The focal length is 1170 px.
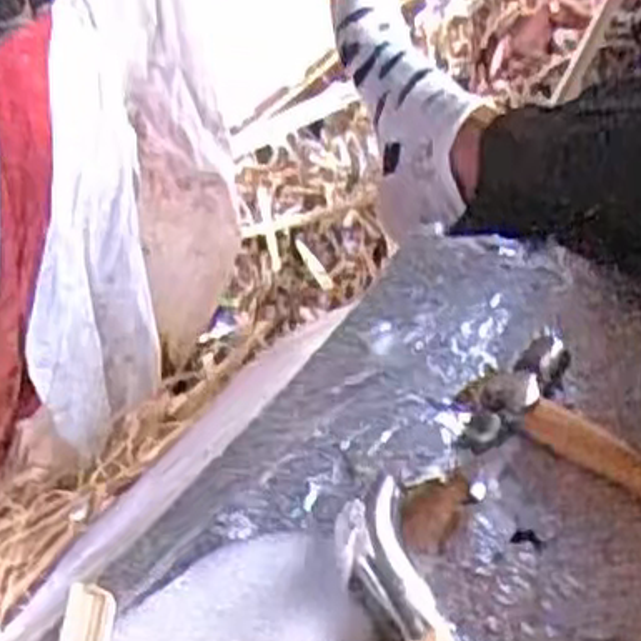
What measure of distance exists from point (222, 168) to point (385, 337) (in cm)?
65.5

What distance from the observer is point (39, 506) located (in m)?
1.162

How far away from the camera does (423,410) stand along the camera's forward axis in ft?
2.050

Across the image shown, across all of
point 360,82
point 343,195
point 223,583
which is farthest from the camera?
point 343,195

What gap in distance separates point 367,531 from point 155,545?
5.09 inches

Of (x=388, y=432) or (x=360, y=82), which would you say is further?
(x=360, y=82)

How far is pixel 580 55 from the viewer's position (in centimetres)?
150.7

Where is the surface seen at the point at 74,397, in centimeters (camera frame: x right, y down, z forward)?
(-24.7, 7.8, 118.2)

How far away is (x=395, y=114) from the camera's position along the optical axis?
86.8cm

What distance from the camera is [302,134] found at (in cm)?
159.9

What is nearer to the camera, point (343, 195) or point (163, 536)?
point (163, 536)

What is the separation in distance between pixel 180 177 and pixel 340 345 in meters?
0.628

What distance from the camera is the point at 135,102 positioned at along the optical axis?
119.0 cm

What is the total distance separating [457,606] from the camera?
548 millimetres

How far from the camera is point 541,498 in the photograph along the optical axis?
58.1cm

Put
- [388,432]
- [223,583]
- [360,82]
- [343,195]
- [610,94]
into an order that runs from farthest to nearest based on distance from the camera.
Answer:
1. [343,195]
2. [360,82]
3. [610,94]
4. [388,432]
5. [223,583]

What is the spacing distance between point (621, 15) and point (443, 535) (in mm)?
1133

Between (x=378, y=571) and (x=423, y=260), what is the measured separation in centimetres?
24.0

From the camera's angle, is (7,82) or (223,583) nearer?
(223,583)

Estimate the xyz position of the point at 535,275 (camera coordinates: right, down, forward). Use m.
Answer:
(0.128, -0.026, 0.700)

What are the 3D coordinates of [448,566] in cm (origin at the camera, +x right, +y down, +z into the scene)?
(6.3, 12.1, 56.4)

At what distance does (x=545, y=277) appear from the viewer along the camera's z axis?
699mm

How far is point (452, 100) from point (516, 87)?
738 mm
